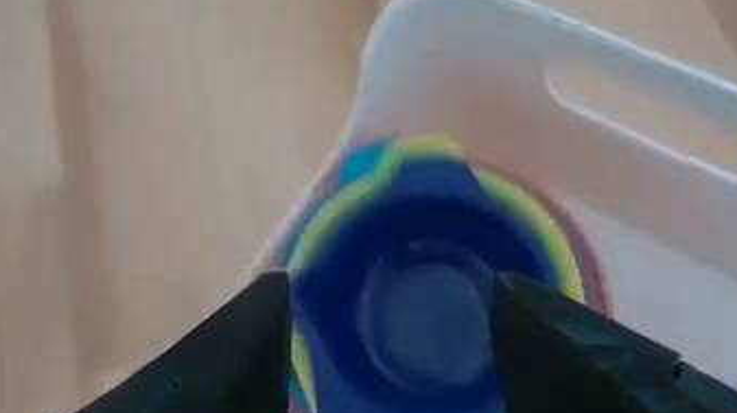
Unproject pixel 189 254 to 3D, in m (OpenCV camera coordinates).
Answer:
(-0.064, 0.017, 0.251)

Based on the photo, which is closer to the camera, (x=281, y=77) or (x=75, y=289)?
(x=75, y=289)

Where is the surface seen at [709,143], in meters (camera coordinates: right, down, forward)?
(0.113, -0.021, 0.238)

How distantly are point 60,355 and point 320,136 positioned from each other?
0.12m

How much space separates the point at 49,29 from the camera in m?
0.30

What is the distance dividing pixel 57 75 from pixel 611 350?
27.5 centimetres

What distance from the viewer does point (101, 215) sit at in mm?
263

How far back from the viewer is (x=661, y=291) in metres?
0.22

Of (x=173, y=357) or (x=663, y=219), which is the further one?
(x=663, y=219)

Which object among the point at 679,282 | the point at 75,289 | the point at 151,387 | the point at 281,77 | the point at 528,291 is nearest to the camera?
the point at 151,387

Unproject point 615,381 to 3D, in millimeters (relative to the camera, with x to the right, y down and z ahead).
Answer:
(25, 17, 72)

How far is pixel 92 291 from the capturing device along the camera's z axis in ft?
0.82

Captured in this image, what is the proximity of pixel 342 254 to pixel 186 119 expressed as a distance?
0.465ft

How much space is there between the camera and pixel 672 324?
0.710 feet

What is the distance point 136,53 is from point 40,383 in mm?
136

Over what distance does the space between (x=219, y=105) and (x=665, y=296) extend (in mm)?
171

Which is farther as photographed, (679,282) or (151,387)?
(679,282)

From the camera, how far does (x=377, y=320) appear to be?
0.505ft

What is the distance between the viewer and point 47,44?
30.2 cm

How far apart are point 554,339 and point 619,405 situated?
0.050 feet

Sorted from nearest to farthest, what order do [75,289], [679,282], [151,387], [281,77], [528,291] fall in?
[151,387], [528,291], [679,282], [75,289], [281,77]

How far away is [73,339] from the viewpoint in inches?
9.65

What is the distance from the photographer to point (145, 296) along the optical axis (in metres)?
0.25
